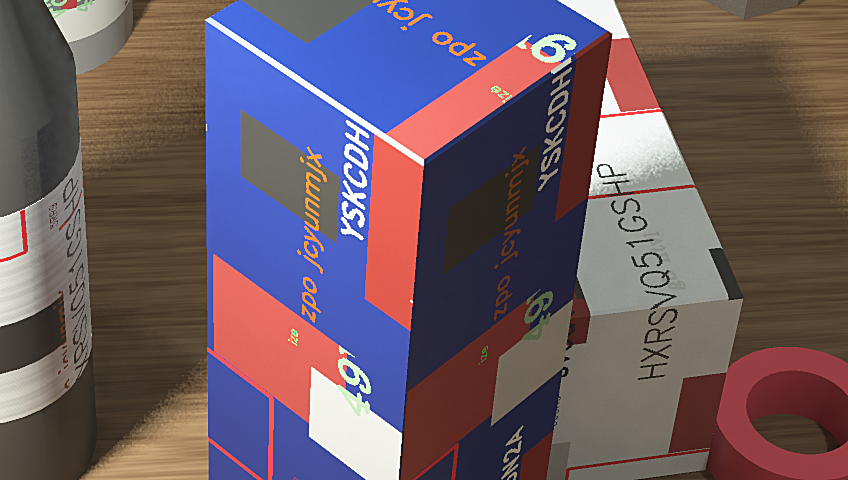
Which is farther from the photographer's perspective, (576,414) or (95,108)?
(95,108)

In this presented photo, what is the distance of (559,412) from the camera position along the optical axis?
653 mm

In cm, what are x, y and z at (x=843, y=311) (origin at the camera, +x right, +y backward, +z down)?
(13.1, -73.7, 2.2)

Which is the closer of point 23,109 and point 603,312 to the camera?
point 23,109

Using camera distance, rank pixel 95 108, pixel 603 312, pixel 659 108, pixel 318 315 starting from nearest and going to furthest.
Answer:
pixel 318 315 < pixel 603 312 < pixel 659 108 < pixel 95 108

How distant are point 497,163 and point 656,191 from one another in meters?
0.162

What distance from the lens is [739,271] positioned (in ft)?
2.450

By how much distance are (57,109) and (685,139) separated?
0.278 m

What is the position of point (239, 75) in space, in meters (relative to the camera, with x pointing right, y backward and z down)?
(-0.040, -0.514, -0.036)

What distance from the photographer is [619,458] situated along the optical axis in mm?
674

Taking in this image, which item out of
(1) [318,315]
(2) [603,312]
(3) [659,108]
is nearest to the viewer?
(1) [318,315]

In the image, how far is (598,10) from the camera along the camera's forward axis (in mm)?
718

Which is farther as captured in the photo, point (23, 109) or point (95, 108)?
point (95, 108)

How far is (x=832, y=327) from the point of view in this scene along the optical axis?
73.2 centimetres

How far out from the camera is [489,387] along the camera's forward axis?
56.6 cm

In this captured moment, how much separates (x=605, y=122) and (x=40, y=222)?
0.176m

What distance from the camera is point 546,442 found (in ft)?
2.005

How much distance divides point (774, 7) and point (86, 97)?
0.245 meters

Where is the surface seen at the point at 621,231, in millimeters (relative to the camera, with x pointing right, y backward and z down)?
(54, -650, -2)

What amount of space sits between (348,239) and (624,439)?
177mm

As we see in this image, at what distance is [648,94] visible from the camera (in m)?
0.691

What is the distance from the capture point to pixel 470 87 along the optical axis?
50.0 cm

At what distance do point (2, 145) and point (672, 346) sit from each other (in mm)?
193
